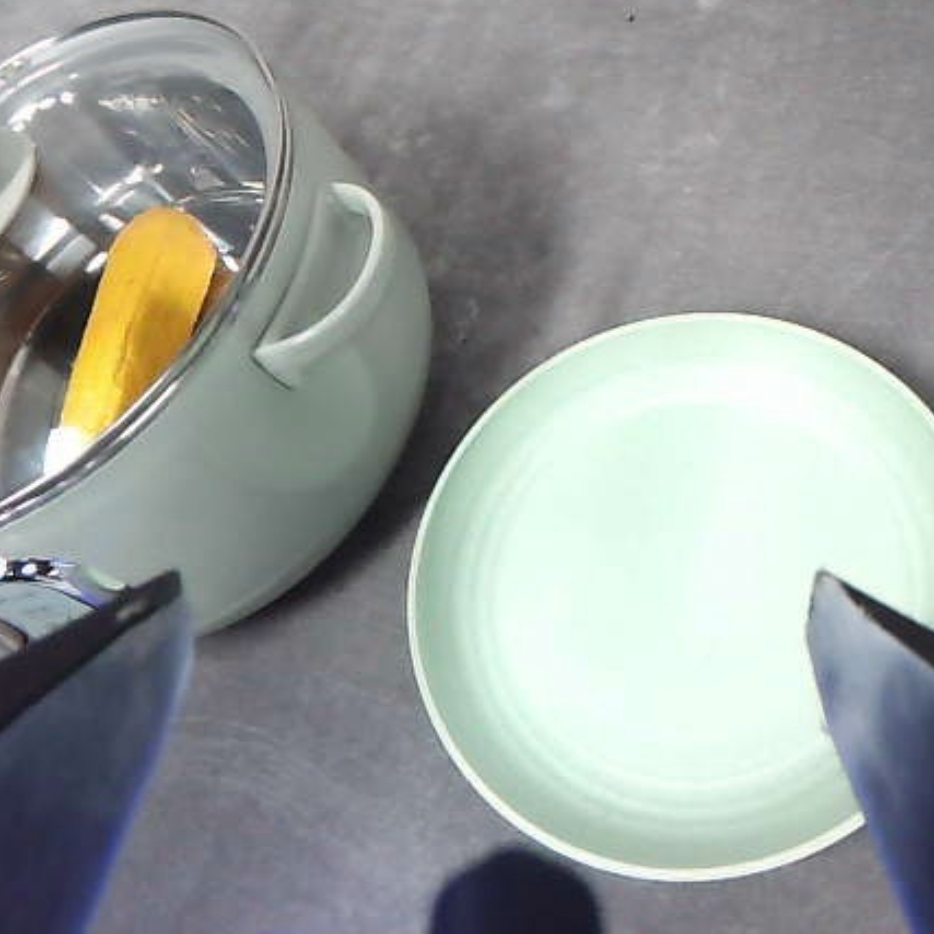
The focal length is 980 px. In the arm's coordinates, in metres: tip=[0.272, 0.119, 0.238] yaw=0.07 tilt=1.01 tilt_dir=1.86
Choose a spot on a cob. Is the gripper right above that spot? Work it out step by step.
Cob: at (141, 322)
Where the gripper would land: (723, 866)
Offset right in the image ~ -0.210 m
Offset up in the image ~ 0.211 m
Image right, in the arm's axes = (cos(yaw), sin(yaw)) = (cos(0.07), sin(0.07)) = (0.998, 0.070)
Image up, in the arm's axes = (-sin(yaw), cos(yaw)) = (-0.070, 0.998)
Move = offset right * image right + offset up * image up = -0.210 * (0.998, 0.070) + 0.211 * (-0.070, 0.998) = (-0.224, 0.196) m
Goal = tip + move = (0.272, 0.119) + (-0.224, 0.196) = (0.048, 0.315) m
Length of the move = sqrt((-0.224)**2 + 0.196**2) = 0.298 m
Lined up (within 0.02 m)? 0.298 >= 0.02, so no
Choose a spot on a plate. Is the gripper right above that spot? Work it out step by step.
Plate: at (703, 585)
Where the gripper would land: (723, 866)
Offset right in the image ~ 0.003 m
Offset up in the image ~ 0.094 m
Image right, in the arm's axes = (cos(yaw), sin(yaw)) = (cos(0.07), sin(0.07)) = (0.998, 0.070)
Image up, in the arm's axes = (-sin(yaw), cos(yaw)) = (-0.070, 0.998)
Move = offset right * image right + offset up * image up = 0.003 * (0.998, 0.070) + 0.094 * (-0.070, 0.998) = (-0.004, 0.094) m
Goal = tip + move = (0.272, 0.119) + (-0.004, 0.094) = (0.268, 0.213) m
Length of the move = sqrt((-0.004)**2 + 0.094**2) = 0.094 m
Lined up (within 0.02 m)? 0.094 >= 0.02, so no
